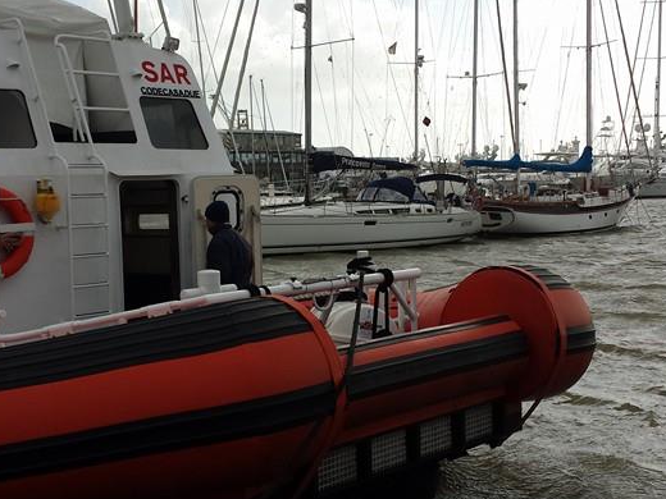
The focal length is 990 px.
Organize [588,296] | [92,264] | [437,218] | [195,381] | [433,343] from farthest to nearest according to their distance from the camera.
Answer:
[437,218] > [588,296] > [92,264] > [433,343] > [195,381]

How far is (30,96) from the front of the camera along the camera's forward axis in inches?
222

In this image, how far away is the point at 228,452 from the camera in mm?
3912

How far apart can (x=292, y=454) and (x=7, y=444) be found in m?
1.13

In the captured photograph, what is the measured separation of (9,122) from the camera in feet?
18.2

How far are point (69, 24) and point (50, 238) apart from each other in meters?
1.35

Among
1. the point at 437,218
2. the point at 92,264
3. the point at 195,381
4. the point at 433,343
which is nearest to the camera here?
the point at 195,381

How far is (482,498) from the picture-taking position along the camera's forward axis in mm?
6332

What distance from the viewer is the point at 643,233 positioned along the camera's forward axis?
3215 centimetres

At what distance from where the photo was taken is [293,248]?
79.9 feet

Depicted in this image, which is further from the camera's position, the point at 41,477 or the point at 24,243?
the point at 24,243

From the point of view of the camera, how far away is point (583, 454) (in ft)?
24.1

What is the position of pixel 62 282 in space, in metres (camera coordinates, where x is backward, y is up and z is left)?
(-5.60, -0.19, 1.55)

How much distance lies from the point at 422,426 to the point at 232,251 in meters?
1.53

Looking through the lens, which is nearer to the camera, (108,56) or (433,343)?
(433,343)

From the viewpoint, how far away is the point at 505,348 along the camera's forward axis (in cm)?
516

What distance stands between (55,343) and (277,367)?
99cm

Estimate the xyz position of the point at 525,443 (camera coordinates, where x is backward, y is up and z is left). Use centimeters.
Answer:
(-764, -148, -147)

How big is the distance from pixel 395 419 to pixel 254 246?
6.58 feet

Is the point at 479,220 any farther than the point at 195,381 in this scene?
Yes

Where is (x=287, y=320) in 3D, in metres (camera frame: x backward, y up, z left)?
(-4.08, -0.29, 0.19)

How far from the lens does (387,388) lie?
446 cm

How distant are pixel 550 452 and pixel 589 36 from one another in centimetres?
3277
